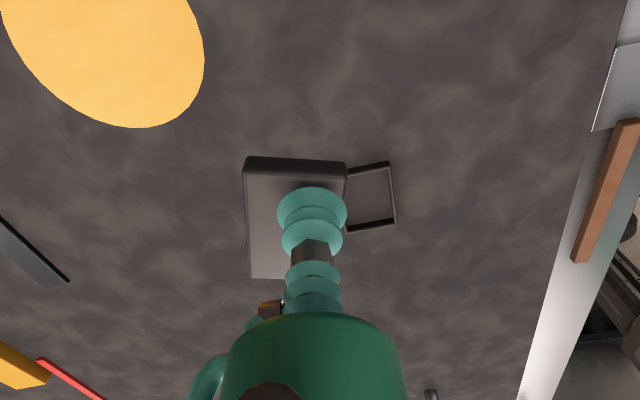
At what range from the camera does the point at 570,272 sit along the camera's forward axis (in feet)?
1.533

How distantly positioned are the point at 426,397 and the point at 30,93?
73.5 centimetres

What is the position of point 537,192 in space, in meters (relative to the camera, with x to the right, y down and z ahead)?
(0.232, -0.008, 0.370)

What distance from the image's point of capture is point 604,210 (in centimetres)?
38.0

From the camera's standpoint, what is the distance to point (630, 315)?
0.786m

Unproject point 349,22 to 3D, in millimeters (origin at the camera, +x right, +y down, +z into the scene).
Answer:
(22, -135, 263)

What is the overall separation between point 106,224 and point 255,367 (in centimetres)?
38.9

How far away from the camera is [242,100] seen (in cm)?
29.9

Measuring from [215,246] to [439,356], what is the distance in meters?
0.423

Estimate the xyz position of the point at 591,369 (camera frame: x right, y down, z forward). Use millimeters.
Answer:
(1002, 625, 1280)

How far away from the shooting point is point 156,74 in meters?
0.282

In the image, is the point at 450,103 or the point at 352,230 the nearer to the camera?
the point at 450,103

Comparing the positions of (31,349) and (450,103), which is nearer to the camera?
(450,103)

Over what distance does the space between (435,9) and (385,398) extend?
0.276m

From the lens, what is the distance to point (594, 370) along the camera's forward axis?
1274mm

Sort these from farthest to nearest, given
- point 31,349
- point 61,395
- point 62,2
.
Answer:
1. point 61,395
2. point 31,349
3. point 62,2

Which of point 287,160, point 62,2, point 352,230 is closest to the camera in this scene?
point 287,160

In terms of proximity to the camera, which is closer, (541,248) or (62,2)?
(62,2)

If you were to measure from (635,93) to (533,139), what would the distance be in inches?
3.49

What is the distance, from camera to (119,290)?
17.85 inches

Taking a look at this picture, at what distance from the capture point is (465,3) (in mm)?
257

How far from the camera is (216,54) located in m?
0.275

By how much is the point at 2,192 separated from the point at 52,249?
8.4 cm
